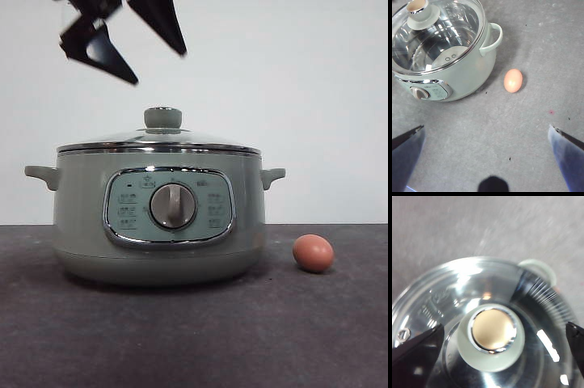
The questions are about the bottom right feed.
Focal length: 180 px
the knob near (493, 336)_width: 0.068 m
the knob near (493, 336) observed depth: 0.168 m
